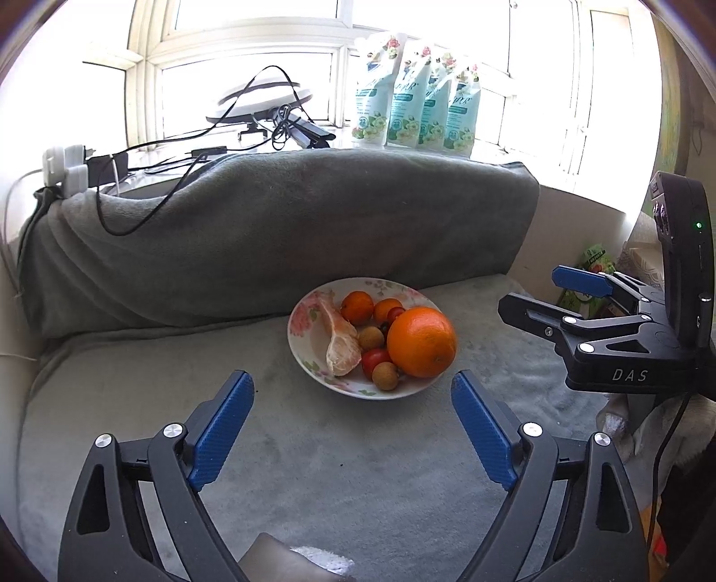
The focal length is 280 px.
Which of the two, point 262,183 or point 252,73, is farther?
point 252,73

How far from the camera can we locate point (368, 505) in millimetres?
171

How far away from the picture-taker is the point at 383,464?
0.663ft

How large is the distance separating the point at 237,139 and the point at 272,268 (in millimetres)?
435

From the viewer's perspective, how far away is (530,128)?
1.05m

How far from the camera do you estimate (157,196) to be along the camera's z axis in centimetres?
20.7

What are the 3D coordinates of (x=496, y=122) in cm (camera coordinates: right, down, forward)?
(71.4, -87.1, 103.2)

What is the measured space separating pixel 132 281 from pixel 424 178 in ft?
1.17

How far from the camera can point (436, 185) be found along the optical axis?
0.30 meters

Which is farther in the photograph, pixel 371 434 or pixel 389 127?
pixel 389 127

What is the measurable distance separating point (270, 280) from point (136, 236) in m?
0.16

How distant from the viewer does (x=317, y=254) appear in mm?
309

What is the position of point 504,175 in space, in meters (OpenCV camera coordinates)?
(0.221, -0.178, 0.328)

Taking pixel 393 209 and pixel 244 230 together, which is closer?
pixel 244 230

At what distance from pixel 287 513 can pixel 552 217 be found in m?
0.62

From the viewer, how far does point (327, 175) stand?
0.842 ft

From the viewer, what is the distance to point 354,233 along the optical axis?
1.016 feet
